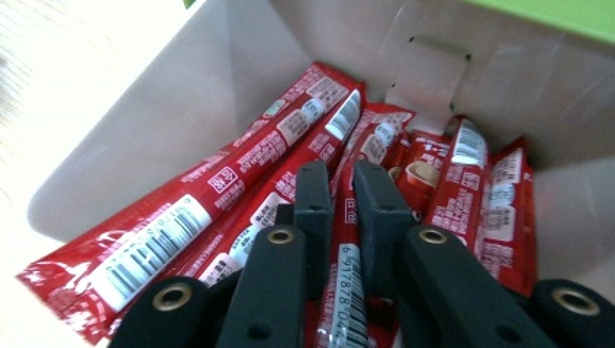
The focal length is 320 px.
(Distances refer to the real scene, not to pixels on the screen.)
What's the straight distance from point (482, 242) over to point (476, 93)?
~7 cm

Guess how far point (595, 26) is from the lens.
It's 6 cm away.

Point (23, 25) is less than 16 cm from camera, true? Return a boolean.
False

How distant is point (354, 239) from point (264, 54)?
It's about 9 cm.

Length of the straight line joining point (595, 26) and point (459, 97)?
Somewhere around 8 cm.

